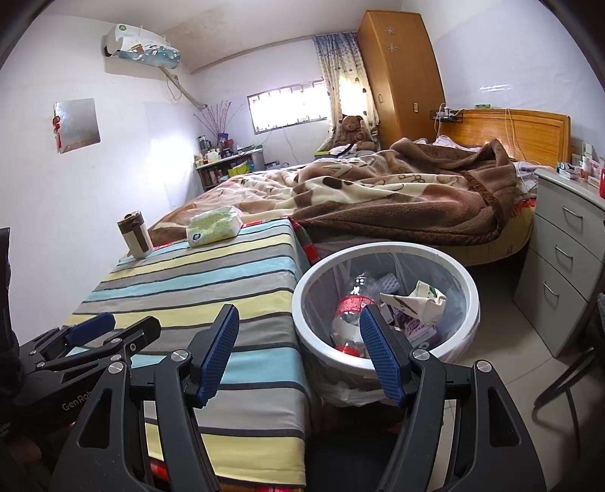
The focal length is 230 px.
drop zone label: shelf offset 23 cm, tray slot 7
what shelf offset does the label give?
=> 23 cm
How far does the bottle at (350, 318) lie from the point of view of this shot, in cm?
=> 26.3
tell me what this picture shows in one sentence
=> a two-fingered gripper with blue pads is in a bedroom, in front of a striped cloth-covered surface and a lined trash bin, with a bed, a wardrobe and a grey drawer unit behind.
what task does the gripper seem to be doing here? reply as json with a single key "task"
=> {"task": "possibly putting trash in a bin or picking something out of it"}
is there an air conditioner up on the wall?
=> yes, there's one mounted high on the left wall.
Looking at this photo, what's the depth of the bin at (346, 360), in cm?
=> 19.3
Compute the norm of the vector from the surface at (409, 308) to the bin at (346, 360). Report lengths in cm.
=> 12.8
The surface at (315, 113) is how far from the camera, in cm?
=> 246.1
